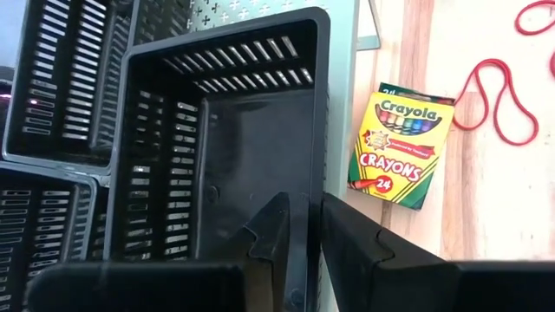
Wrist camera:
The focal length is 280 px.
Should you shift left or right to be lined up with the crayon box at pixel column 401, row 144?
right

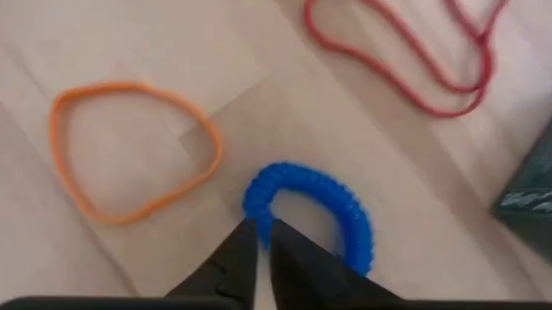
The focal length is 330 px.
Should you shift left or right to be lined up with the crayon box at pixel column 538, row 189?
right

